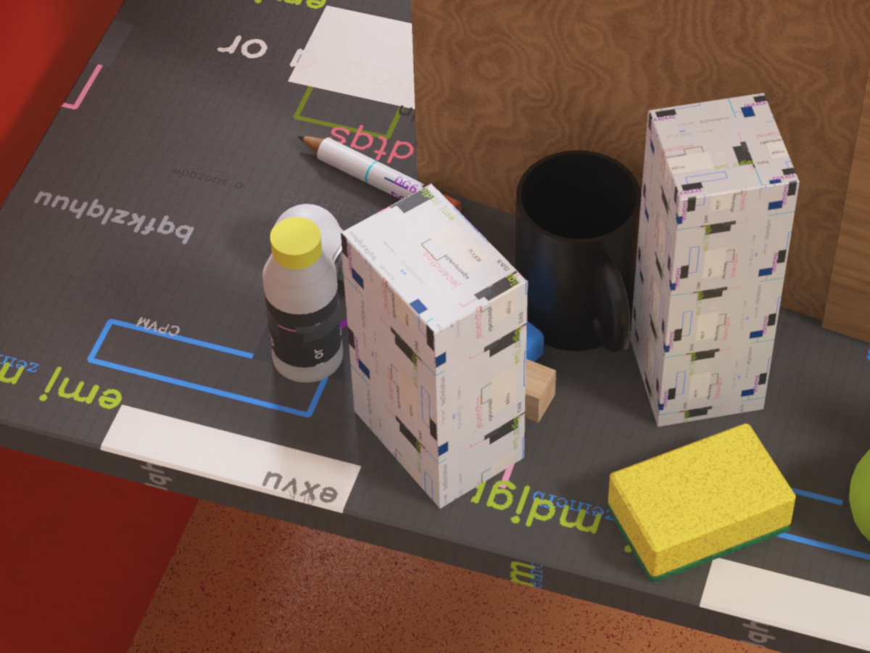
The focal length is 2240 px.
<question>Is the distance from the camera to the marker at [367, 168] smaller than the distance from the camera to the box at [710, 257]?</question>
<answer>no</answer>
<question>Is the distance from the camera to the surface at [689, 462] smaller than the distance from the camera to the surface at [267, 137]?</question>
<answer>yes</answer>
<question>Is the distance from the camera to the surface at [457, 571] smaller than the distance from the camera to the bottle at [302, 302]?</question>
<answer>no</answer>
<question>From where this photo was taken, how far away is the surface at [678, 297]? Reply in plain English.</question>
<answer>About 1.28 m from the camera.</answer>
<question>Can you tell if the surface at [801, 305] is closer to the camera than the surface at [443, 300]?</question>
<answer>no</answer>
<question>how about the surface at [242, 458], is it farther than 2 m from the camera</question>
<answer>no</answer>
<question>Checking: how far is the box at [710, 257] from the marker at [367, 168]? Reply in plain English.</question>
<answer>0.32 m</answer>
